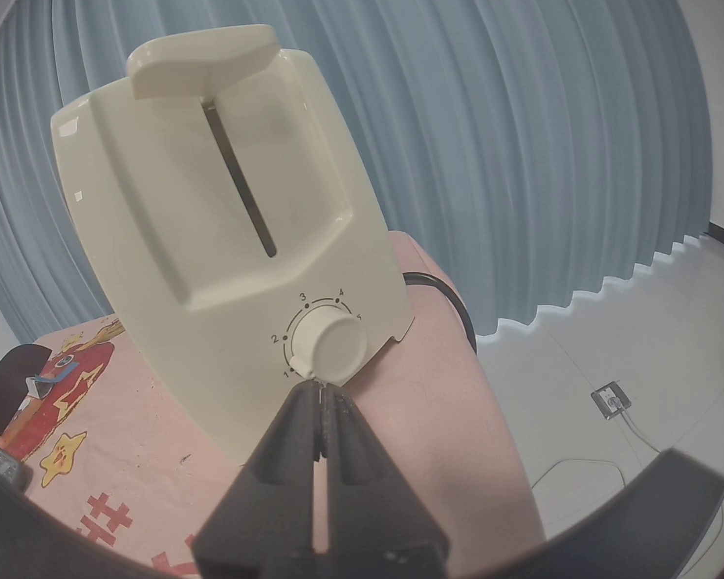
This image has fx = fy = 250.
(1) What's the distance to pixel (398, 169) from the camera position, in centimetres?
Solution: 71 centimetres
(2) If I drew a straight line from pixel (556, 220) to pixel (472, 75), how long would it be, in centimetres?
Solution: 58 centimetres
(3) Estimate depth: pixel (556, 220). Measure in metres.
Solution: 0.80 metres
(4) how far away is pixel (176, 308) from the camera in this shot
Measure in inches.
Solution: 3 inches
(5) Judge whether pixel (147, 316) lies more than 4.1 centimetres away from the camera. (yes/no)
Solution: yes
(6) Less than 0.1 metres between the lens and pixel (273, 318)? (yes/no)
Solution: yes
